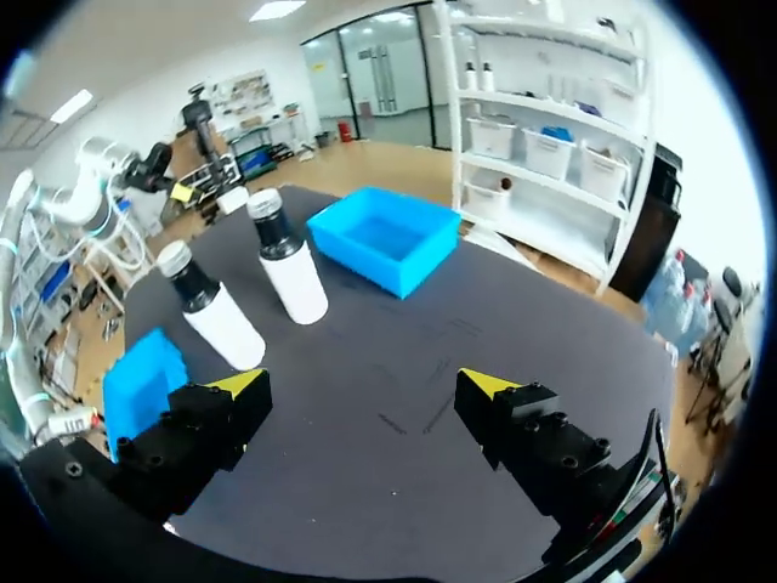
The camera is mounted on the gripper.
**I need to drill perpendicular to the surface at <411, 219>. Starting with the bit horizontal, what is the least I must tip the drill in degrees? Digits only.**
7

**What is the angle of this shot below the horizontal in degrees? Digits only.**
47

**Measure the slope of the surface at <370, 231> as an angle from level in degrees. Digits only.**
3

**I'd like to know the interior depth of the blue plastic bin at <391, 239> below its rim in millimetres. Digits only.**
69

